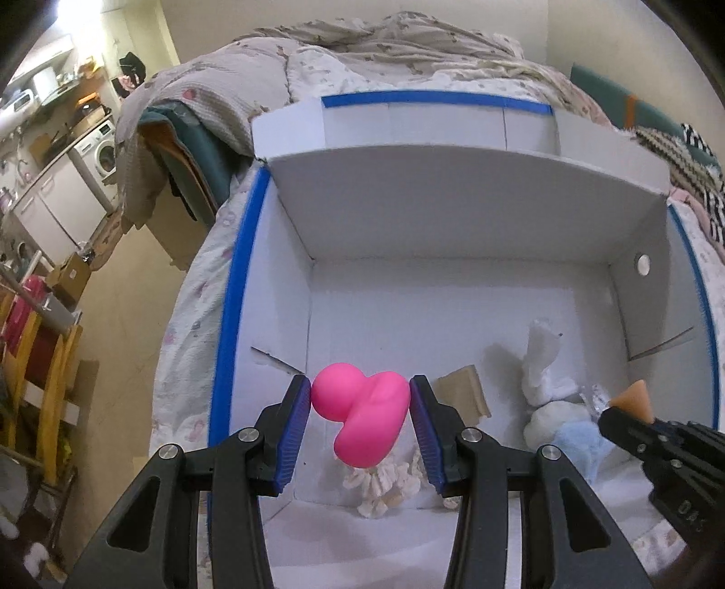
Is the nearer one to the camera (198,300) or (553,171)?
(553,171)

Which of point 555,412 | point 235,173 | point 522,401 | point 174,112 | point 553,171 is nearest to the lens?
point 553,171

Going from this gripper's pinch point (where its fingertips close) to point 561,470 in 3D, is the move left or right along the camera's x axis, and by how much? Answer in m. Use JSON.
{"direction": "right", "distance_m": 0.058}

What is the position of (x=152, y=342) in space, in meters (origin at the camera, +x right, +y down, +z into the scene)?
(-0.809, 0.134, 0.871)

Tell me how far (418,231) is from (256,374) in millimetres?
157

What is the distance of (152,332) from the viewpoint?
896 millimetres

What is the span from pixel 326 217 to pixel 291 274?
5.0 cm

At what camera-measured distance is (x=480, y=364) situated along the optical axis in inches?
8.11

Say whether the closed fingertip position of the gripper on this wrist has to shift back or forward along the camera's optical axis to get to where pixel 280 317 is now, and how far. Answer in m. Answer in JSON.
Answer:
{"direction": "forward", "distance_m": 0.048}

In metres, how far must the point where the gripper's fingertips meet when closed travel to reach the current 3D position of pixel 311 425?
0.103

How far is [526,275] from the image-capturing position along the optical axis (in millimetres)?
228

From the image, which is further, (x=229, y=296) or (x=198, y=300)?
(x=198, y=300)

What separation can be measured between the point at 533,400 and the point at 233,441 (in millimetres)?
200

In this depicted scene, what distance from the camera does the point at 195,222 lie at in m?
0.683

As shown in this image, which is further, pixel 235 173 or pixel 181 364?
pixel 235 173

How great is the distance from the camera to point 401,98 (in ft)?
0.960

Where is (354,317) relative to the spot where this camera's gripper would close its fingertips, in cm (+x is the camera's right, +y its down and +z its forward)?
(-0.4, -2.7, 10.5)

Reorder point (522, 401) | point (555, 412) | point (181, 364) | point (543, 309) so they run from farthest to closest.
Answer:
point (181, 364) > point (543, 309) > point (522, 401) > point (555, 412)

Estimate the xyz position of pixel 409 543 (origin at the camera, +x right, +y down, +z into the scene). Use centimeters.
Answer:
(3.0, 14.1, 12.2)

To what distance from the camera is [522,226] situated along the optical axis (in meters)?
0.190

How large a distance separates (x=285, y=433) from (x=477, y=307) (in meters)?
0.193

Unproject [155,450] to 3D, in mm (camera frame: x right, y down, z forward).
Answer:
(-225, 156, 216)

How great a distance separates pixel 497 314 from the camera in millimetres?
219

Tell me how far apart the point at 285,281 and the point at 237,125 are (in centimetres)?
38.1

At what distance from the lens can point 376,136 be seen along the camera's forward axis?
0.318 metres

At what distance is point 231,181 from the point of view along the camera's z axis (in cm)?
44.3

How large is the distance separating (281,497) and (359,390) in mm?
134
